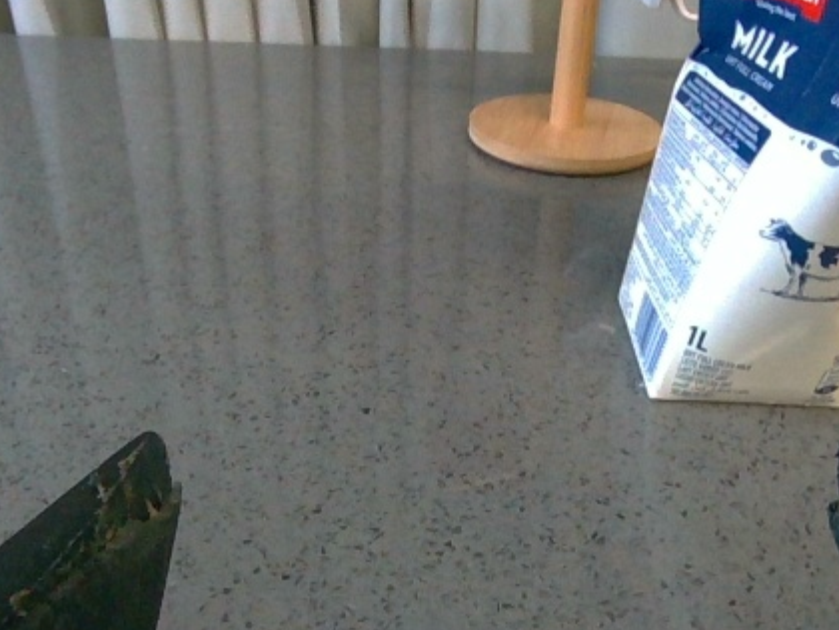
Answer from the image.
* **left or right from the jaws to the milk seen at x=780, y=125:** Right.
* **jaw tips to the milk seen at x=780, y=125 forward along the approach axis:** 15.3 centimeters.
